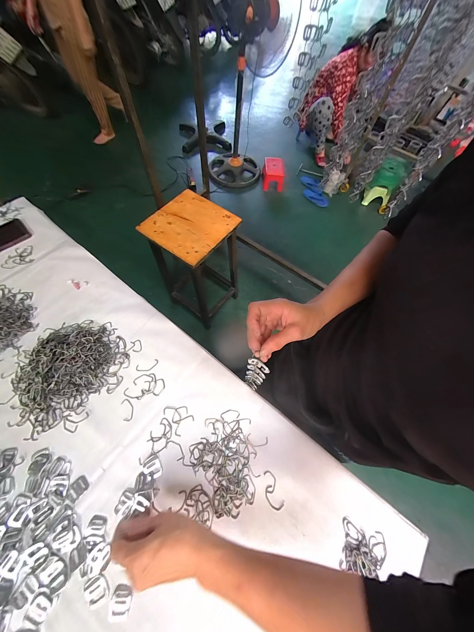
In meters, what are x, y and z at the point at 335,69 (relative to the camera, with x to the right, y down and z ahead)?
(0.793, -1.979, 1.686)

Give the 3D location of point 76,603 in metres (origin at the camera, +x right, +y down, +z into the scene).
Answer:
(-0.225, 0.403, 0.294)

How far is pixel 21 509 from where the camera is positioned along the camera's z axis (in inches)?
13.12

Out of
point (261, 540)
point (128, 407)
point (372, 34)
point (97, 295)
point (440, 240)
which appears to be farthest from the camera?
point (372, 34)

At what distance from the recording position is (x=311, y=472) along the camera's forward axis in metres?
0.37

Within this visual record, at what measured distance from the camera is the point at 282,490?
36.0cm

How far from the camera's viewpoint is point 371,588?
0.667 ft

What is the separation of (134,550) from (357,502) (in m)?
0.35

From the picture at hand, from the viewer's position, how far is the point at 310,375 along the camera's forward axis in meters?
0.39

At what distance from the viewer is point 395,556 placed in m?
0.33

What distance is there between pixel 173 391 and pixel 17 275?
1.578ft

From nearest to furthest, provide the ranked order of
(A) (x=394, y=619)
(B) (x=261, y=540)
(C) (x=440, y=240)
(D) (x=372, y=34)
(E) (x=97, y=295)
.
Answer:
(A) (x=394, y=619) → (C) (x=440, y=240) → (B) (x=261, y=540) → (E) (x=97, y=295) → (D) (x=372, y=34)

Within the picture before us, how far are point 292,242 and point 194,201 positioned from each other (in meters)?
1.01

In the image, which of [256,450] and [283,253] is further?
[283,253]

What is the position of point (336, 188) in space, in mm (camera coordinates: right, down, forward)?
(889, -1139, 1871)

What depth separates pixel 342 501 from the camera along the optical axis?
35.8 cm

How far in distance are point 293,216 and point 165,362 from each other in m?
1.76

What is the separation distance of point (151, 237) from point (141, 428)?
2.155ft

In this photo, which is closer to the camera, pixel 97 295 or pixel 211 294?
pixel 97 295

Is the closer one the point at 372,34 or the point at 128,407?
the point at 128,407

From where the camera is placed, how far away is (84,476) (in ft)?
1.17

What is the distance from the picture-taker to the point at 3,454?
1.187 ft

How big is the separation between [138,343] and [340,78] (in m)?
2.50
